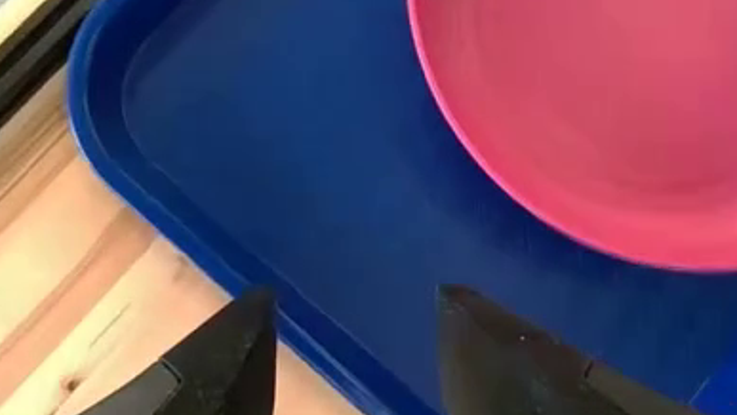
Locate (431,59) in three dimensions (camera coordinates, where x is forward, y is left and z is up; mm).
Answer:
(282, -27, 67)

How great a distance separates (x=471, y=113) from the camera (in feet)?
0.96

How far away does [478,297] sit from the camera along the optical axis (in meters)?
0.10

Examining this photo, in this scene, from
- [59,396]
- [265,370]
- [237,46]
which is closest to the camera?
[265,370]

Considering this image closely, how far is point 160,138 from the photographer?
0.29m

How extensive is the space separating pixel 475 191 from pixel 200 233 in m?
0.13

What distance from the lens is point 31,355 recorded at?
271 mm

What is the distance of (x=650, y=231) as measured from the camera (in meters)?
0.29

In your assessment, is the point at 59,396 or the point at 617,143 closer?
the point at 59,396

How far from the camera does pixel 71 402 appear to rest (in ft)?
0.89

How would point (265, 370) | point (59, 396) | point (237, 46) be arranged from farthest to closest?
point (237, 46)
point (59, 396)
point (265, 370)

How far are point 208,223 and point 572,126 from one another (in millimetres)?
180

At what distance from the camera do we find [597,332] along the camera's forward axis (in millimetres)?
305

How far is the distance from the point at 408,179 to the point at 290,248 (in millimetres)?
66

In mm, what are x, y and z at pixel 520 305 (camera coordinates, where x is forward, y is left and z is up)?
(302, -72, -47)

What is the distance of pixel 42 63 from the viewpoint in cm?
27.7

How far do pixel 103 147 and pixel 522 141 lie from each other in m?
0.20

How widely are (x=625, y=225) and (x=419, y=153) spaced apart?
9.8 cm

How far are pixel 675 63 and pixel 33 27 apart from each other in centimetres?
31.5

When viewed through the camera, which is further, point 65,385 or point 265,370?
point 65,385

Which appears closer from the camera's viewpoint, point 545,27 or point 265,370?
point 265,370

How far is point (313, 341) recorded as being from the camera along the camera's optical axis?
274mm

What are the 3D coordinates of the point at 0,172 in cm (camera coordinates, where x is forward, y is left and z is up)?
(28.0, 17.7, 1.7)
